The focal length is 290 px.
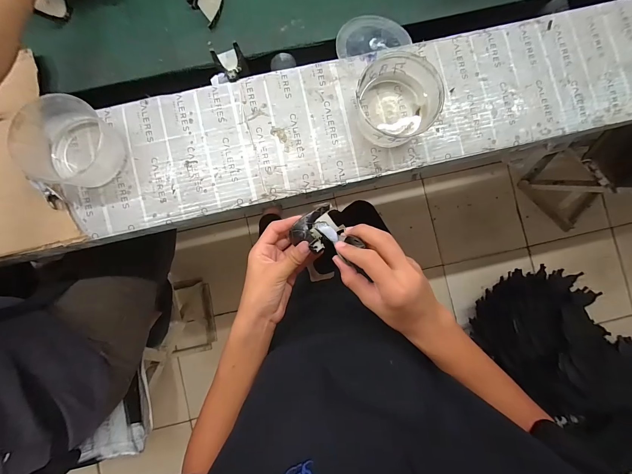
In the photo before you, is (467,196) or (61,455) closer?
(61,455)

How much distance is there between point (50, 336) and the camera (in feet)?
1.564

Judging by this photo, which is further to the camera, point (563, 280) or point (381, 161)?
point (563, 280)

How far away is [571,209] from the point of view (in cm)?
131.1

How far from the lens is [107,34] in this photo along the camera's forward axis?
0.477 meters

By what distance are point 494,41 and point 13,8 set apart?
2.227 ft

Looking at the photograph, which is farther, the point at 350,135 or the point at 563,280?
the point at 563,280

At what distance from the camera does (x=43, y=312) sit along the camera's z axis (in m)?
0.492

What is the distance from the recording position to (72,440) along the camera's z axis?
495 mm

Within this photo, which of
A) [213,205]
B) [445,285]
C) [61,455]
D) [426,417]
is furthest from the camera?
[445,285]

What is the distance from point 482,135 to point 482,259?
0.998 metres

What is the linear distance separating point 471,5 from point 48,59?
2.326ft

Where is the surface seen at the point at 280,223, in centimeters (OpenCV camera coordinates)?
(-4.7, -1.8, 38.1)

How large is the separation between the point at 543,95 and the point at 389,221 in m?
0.853

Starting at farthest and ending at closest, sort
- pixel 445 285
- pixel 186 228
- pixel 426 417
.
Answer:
pixel 445 285
pixel 186 228
pixel 426 417

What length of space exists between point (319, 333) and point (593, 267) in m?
1.750

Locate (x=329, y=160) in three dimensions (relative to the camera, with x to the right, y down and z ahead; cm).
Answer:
(2.1, -11.8, 45.1)

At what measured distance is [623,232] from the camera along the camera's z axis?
1342 millimetres

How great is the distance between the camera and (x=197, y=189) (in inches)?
17.48

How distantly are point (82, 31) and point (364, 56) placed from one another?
46.0 centimetres

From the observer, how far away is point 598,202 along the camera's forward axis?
1.361 metres

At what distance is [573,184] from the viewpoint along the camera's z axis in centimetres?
120.1

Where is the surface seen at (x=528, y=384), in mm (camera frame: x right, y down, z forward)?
(802, 558, 1101)
